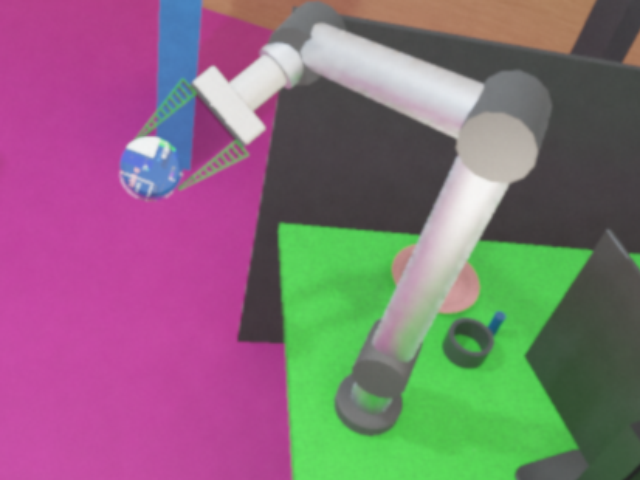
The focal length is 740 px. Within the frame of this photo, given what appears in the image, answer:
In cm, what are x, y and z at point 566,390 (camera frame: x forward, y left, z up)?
(125.9, -43.5, -26.6)

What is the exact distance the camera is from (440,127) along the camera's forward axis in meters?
0.950

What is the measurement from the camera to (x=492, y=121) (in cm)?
83.4

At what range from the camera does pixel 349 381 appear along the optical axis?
134.6 cm

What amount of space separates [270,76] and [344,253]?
536mm

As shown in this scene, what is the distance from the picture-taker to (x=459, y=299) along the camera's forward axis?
157.6cm

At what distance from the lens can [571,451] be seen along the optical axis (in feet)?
4.433

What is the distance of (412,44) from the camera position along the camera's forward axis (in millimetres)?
1674

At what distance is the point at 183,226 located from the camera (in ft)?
8.981

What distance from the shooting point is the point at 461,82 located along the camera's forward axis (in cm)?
92.4

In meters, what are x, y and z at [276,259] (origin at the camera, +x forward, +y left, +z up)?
(2.152, 0.121, -0.056)

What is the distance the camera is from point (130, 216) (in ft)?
8.947

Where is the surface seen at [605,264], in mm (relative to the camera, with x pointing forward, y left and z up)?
(1139, -453, -36)
